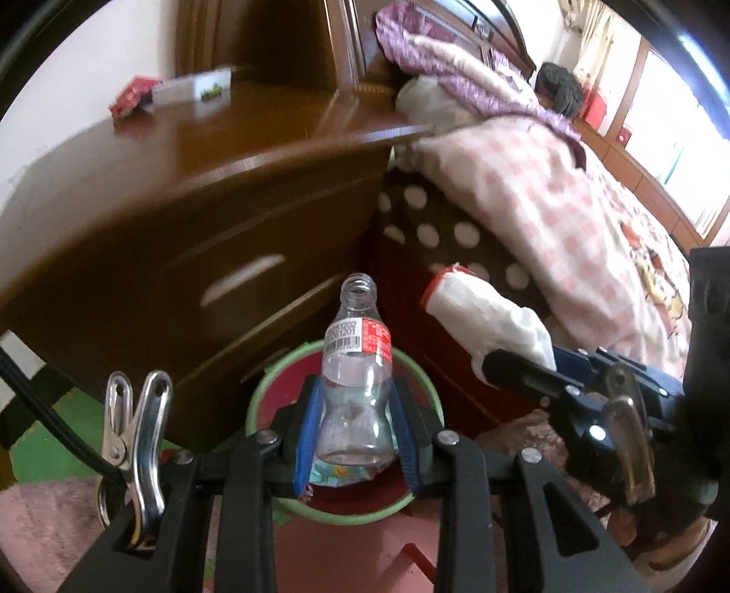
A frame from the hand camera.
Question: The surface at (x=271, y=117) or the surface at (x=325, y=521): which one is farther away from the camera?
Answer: That's the surface at (x=325, y=521).

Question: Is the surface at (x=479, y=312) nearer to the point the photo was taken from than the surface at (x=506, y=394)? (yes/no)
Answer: yes

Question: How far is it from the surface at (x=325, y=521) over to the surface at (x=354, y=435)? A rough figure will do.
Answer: About 9 inches.

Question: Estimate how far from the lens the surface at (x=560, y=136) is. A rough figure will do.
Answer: Its depth is about 10 inches.

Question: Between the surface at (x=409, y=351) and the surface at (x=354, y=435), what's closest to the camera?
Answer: Should be the surface at (x=354, y=435).

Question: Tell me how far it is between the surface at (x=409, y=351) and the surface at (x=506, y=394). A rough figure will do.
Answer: roughly 7 inches

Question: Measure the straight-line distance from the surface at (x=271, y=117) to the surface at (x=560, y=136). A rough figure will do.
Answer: 15 inches or so.

